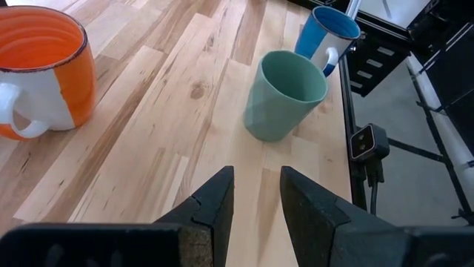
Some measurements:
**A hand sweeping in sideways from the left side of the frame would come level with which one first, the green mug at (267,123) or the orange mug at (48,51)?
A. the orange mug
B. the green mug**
A.

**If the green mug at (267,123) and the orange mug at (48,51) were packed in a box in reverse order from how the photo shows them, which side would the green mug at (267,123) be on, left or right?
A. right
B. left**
B.

